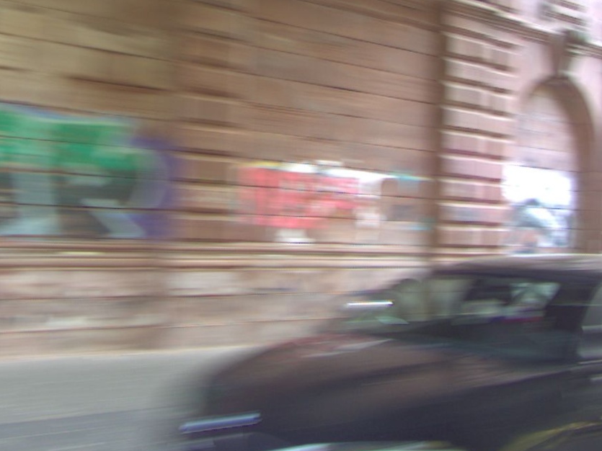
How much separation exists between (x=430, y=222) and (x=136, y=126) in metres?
4.60

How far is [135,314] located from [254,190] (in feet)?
6.68

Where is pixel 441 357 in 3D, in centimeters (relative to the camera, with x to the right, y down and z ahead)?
(65, 61, 353)

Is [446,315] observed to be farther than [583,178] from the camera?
No

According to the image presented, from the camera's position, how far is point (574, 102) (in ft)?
41.9

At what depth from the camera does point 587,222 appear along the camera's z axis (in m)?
13.0

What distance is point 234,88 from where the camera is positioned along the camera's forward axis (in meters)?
7.90

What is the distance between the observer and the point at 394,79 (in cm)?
977

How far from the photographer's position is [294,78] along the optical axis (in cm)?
867

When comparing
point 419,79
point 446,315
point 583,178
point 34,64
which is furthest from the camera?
point 583,178

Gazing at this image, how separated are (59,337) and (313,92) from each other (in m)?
4.19

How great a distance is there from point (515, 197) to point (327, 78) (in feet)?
15.1

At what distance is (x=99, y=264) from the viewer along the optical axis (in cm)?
705

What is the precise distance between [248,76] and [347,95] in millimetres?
1509

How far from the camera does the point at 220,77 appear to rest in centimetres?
781

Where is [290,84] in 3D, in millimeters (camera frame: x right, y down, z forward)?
(-152, -1608, 8599)

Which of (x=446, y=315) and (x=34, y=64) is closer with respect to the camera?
(x=446, y=315)

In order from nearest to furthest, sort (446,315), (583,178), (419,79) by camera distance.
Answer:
1. (446,315)
2. (419,79)
3. (583,178)

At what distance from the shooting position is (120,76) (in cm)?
719

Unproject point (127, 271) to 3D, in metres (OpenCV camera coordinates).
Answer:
(-1.81, 0.47, 7.23)

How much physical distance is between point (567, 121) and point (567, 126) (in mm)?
92

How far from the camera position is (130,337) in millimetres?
7239

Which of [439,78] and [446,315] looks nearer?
[446,315]
